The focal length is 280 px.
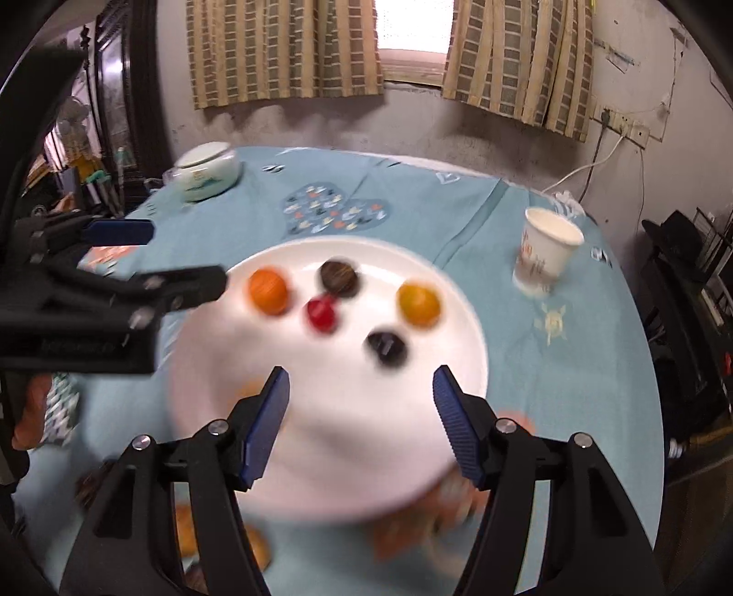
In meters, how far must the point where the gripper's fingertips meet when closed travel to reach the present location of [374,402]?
0.085

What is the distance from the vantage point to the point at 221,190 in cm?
44.4

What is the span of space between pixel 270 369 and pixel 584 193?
1.089 metres

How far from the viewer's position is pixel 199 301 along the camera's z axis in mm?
108

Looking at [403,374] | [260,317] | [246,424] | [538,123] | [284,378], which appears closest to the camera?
[246,424]

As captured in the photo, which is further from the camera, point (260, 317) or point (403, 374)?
point (260, 317)

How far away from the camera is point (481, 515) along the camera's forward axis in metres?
0.140

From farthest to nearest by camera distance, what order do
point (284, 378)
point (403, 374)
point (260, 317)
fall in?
point (260, 317) > point (403, 374) > point (284, 378)

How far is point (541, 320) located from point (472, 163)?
827 millimetres

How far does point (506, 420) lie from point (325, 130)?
1133mm

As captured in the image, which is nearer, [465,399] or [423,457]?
[465,399]

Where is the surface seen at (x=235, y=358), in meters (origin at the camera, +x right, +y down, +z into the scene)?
(-0.111, 0.052, 0.225)

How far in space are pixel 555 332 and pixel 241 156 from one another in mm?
673

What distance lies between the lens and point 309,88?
691 mm

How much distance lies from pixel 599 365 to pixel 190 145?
1.743 meters

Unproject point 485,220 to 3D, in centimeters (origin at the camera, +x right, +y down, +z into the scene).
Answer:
(18.1, -11.6, 37.6)

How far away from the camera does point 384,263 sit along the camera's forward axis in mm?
277

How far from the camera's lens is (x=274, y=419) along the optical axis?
0.094m

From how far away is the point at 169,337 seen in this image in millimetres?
238

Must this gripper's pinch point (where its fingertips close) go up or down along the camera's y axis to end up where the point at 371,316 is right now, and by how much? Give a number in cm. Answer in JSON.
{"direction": "up", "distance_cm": 2.2}

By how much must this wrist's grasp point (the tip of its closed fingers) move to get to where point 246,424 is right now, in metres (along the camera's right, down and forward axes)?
(-0.038, 0.003, -0.052)

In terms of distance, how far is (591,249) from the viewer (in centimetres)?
31.7

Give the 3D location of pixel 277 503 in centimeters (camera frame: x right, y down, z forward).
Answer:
(-5.1, 12.2, 13.0)

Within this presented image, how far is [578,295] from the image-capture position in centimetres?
26.3

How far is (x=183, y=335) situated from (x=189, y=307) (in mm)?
136

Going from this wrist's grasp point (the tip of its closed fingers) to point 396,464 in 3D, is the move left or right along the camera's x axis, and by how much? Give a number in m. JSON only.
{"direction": "right", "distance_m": 0.021}

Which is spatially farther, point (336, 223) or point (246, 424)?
point (336, 223)
